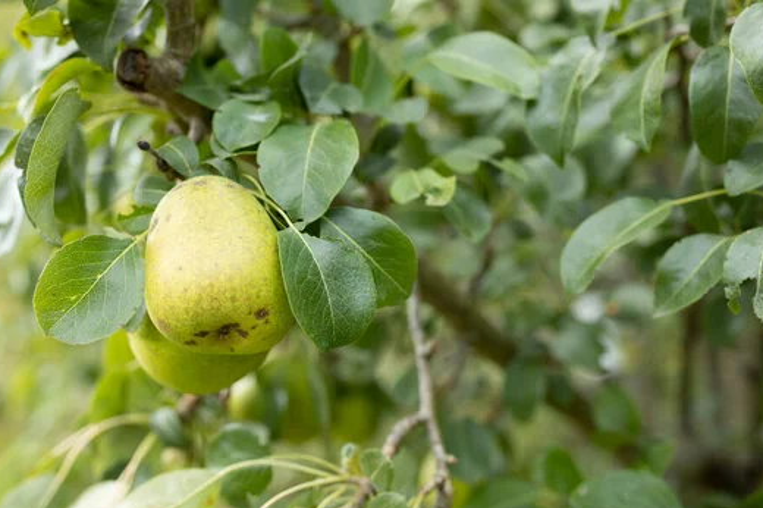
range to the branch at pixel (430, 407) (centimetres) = 63.8
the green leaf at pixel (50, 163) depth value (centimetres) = 52.2
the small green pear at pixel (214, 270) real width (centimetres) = 5.4
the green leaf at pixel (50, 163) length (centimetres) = 5.9
